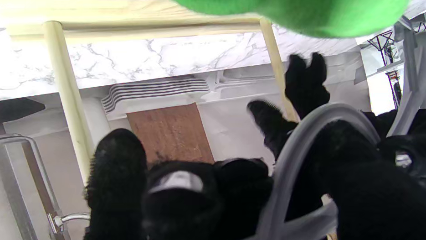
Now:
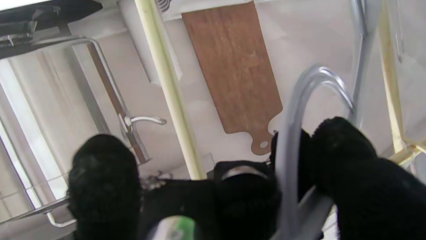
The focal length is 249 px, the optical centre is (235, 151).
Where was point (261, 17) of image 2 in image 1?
[203, 115]
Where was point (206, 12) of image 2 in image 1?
[151, 112]
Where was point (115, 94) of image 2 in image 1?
[47, 192]
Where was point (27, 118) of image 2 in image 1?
out of view
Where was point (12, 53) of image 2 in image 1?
out of view
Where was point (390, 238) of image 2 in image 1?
on the gripper
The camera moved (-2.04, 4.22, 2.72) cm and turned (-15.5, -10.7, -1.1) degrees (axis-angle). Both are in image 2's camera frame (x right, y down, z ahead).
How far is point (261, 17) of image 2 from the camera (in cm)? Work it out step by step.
Same point in image 1: (203, 115)
Lens distortion: small
Without the rotation = (203, 115) rotated by (15.5, 10.7, 1.1) degrees = (251, 42)
Shift in y = 42 - 17 = 25 px
Pixels from centre = 42 - 151 = -109 px
Depth = (focal length * move down - pixels from centre * move ahead) / shift = (249 * 4.22 - (-109) * 2.72) / 25 = (1050.78 - (-296.48)) / 25 = 1347.26 / 25 = 53.9 cm
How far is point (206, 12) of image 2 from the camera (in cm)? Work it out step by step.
Same point in image 1: (151, 112)
Lens distortion: small
Without the rotation = (151, 112) rotated by (15.5, 10.7, 1.1) degrees = (197, 40)
Shift in y = 40 - 12 = 28 px
Pixels from centre = 40 - 151 = -111 px
Depth = (focal length * move down - pixels from centre * move ahead) / shift = (249 * 4.22 - (-111) * 2.72) / 28 = (1050.78 - (-301.92)) / 28 = 1352.7 / 28 = 48.3 cm
